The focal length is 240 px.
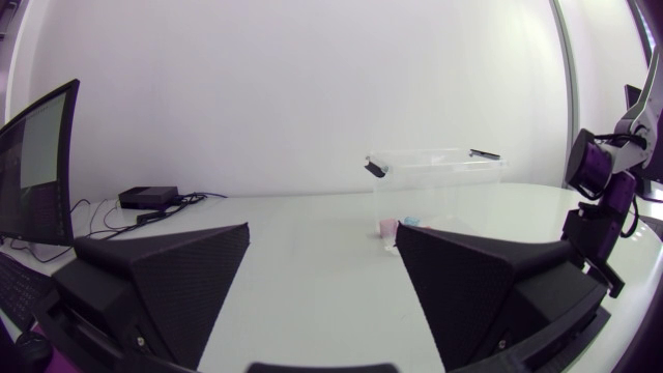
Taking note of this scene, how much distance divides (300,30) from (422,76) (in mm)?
454

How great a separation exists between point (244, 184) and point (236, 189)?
3.7 cm

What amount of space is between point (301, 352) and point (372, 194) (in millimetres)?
628

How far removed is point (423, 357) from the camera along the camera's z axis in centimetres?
18.1

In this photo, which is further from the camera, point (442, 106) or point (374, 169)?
point (442, 106)

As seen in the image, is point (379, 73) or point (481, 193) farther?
point (379, 73)

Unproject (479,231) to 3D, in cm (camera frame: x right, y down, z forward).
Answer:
(35.3, 14.0, 42.8)

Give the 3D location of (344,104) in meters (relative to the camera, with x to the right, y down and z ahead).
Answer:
(0.075, -0.216, 0.758)

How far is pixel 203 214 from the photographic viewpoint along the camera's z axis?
0.636 m

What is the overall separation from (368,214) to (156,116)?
844 mm

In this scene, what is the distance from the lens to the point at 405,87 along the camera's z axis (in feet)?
2.458

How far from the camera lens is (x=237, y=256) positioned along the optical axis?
0.097 metres

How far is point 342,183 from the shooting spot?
32.03 inches

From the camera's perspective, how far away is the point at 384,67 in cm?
73.4

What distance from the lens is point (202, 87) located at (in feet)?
2.385

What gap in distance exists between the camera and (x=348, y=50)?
719 millimetres

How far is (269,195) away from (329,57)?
520 millimetres

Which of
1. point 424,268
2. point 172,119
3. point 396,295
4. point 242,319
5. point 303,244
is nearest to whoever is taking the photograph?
point 424,268

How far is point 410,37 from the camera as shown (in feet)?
2.332

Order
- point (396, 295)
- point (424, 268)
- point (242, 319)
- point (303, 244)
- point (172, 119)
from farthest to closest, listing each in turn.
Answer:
point (172, 119) > point (303, 244) > point (396, 295) > point (242, 319) > point (424, 268)

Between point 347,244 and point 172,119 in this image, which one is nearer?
point 347,244

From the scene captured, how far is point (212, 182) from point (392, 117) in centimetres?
68.3

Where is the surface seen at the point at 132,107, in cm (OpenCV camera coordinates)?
(-79.3, -25.8, 72.1)
